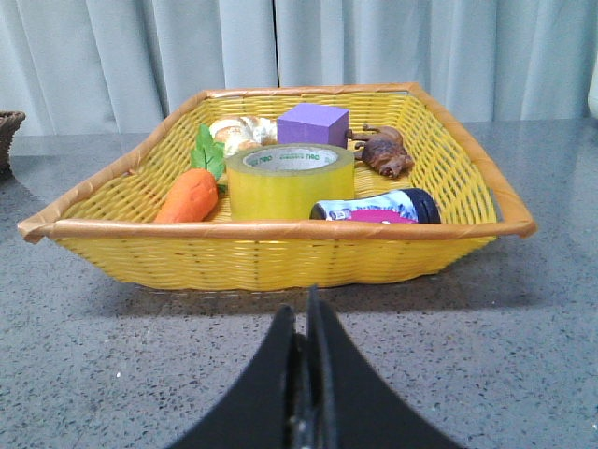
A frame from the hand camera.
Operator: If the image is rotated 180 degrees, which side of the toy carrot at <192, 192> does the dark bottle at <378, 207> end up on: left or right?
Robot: left
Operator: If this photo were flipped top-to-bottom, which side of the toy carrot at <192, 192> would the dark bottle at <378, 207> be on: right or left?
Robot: right
